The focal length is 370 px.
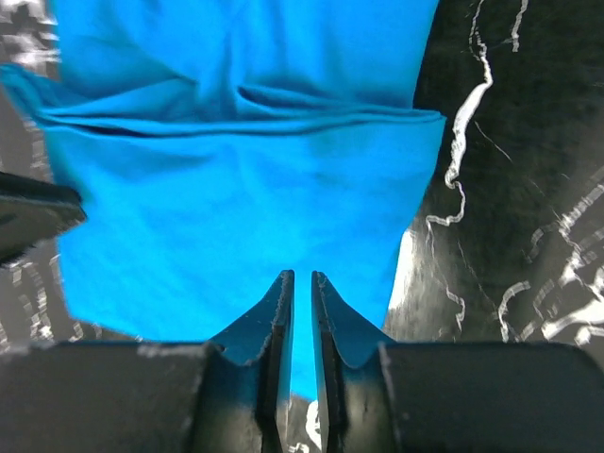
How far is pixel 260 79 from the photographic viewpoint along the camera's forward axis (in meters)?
0.180

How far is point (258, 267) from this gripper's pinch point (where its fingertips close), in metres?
0.068

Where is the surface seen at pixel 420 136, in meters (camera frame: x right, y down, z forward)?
(0.052, -0.042, 0.166)

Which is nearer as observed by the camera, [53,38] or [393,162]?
[393,162]

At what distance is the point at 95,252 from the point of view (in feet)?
0.826

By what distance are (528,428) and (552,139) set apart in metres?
0.173

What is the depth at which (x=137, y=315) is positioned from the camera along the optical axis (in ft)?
0.866

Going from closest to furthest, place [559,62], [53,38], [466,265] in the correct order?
1. [559,62]
2. [466,265]
3. [53,38]

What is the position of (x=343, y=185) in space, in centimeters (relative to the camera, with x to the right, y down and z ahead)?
(1.8, -2.2, 18.0)

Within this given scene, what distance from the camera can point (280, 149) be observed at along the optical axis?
0.181 meters

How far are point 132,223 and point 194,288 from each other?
0.183 ft

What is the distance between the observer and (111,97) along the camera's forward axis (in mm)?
193

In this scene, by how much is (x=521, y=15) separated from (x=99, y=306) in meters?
0.306

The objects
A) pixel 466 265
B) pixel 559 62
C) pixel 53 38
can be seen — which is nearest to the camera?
pixel 559 62

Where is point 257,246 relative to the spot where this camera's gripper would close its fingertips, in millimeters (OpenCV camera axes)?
(-25, -10, 57)

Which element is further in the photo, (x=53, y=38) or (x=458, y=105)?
(x=53, y=38)

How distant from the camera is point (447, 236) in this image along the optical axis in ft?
0.639

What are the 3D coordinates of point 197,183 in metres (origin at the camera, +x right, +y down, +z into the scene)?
(-0.059, -0.026, 0.201)

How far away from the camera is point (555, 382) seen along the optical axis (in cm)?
3.2

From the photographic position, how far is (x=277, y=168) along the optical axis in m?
0.185

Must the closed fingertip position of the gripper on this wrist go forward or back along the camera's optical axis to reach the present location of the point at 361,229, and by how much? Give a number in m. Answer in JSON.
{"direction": "forward", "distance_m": 0.035}

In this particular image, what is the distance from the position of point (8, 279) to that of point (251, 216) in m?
0.268

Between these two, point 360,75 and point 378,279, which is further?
point 378,279

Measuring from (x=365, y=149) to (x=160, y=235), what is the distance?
13.4 cm

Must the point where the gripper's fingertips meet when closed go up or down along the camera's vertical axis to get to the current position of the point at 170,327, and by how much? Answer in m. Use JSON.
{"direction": "down", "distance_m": 0.049}

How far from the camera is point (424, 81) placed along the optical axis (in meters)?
0.171

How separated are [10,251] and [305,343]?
0.179 metres
